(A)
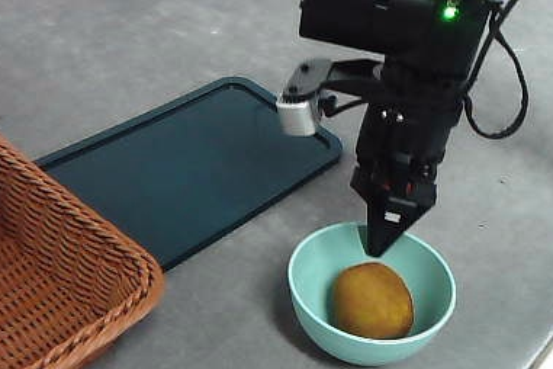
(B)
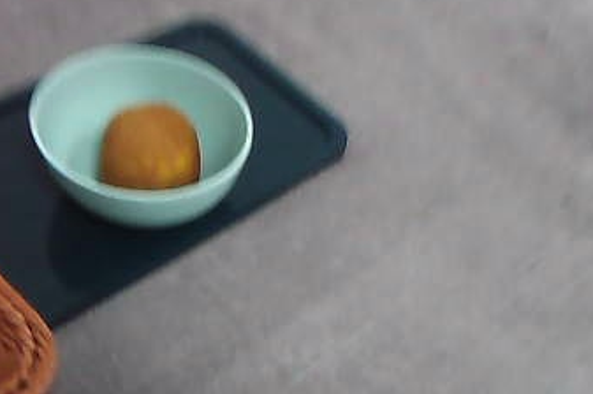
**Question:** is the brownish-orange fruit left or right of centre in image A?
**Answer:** right

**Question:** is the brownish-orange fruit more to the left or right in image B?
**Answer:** left

